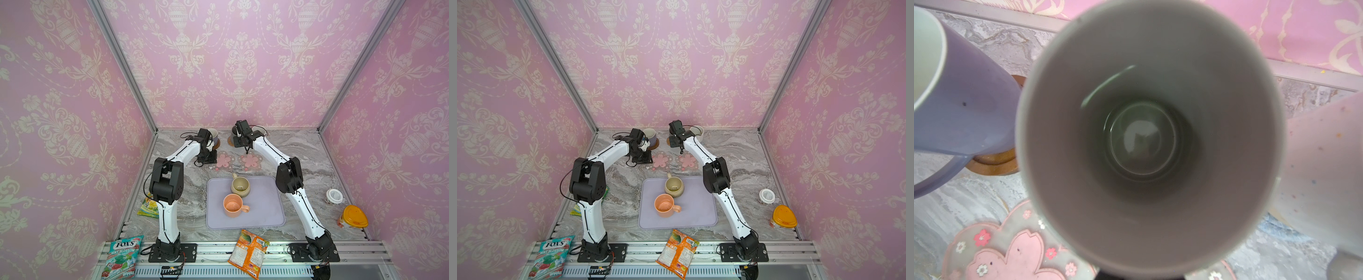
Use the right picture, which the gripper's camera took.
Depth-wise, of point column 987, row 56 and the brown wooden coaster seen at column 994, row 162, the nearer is point column 987, row 56.
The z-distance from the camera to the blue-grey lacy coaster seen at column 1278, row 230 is 146 millimeters.
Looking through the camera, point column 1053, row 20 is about 231 millimeters away.
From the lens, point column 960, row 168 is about 145 millimeters away.
